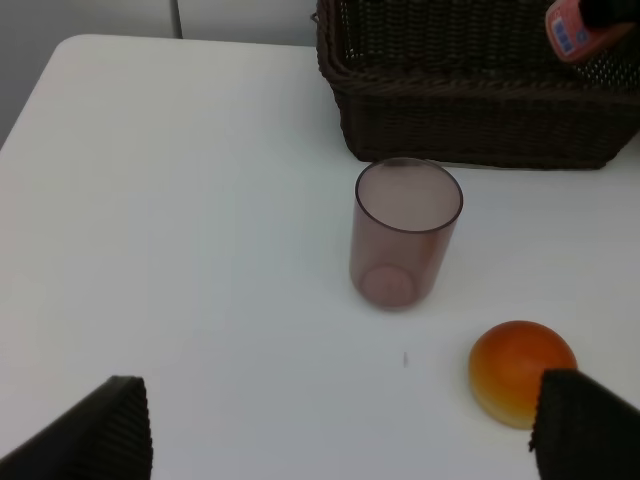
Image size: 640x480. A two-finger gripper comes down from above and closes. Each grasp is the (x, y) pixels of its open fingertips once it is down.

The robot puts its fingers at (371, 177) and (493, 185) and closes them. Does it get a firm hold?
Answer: No

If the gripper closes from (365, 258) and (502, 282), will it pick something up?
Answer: No

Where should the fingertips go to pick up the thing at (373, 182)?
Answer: [[338, 208], [468, 236]]

